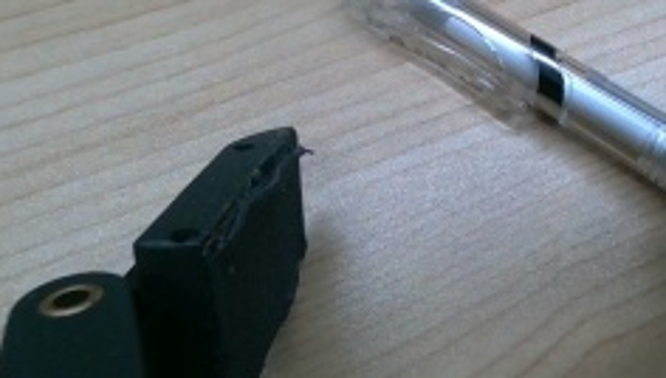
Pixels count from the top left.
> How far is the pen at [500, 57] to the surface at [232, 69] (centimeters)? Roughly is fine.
It's about 5 centimetres.
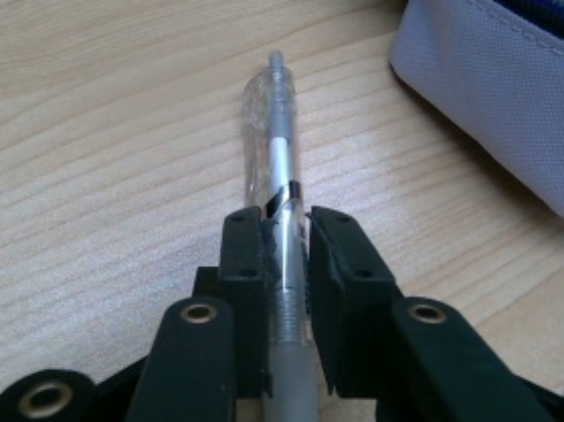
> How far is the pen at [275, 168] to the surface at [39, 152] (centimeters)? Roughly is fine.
It's about 7 centimetres.
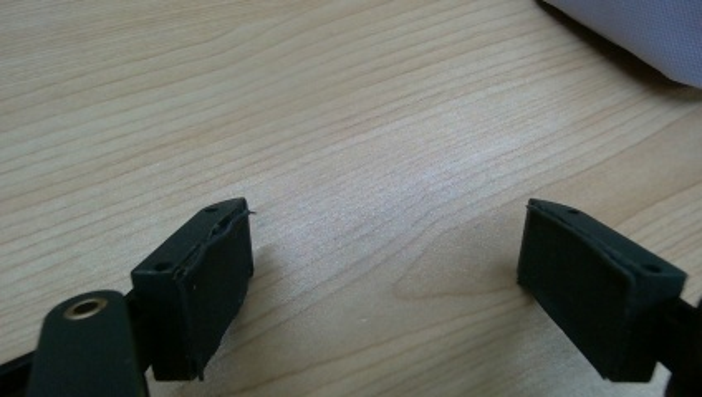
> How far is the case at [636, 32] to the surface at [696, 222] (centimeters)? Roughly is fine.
It's about 7 centimetres.
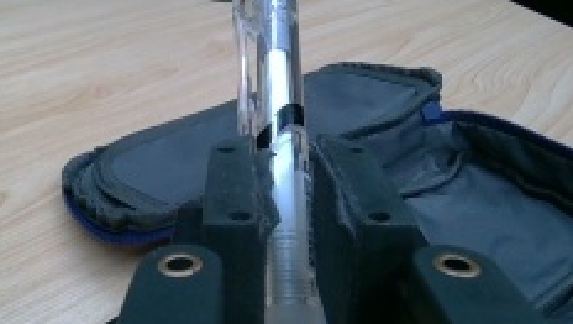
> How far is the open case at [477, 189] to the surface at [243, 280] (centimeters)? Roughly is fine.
It's about 26 centimetres.
